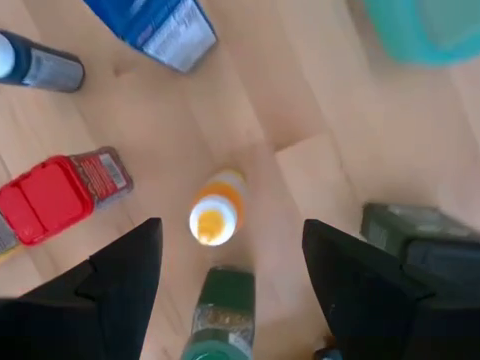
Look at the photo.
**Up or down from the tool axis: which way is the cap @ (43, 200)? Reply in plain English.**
Move the gripper down.

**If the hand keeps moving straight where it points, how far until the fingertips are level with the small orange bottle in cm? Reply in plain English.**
6.7 cm along the approach axis.

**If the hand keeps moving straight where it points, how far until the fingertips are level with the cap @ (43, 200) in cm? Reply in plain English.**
10.3 cm along the approach axis.

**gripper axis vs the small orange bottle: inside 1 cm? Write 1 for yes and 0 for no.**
0

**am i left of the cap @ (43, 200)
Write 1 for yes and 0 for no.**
0

